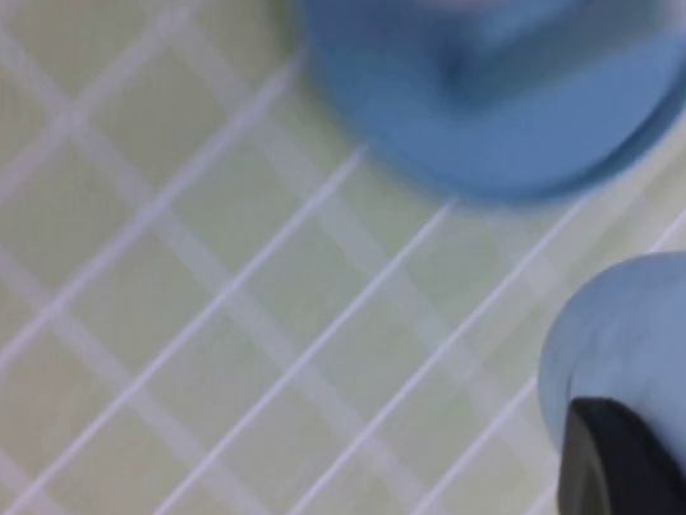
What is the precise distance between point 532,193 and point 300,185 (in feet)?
0.323

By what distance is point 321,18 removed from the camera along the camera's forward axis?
12.17 inches

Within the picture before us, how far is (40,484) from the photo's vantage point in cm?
30.5

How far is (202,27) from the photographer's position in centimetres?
30.8

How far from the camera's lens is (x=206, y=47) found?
30.9 cm

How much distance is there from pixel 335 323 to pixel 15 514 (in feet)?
0.473

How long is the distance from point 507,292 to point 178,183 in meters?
0.147

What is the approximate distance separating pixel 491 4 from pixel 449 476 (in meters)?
0.200

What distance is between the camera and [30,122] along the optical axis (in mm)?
303

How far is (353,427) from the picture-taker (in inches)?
12.70

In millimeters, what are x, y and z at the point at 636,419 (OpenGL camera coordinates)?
(40, -22, -106)

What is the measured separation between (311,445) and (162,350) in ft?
0.236

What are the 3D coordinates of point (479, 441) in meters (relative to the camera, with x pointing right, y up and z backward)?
(0.059, -0.079, -0.336)

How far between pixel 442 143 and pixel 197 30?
10.8 centimetres

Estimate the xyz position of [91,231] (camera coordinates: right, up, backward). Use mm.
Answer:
(-100, 10, -309)

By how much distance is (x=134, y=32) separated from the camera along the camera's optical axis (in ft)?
0.993

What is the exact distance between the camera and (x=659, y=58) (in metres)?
0.349

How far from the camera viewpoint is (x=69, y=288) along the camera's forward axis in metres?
0.307
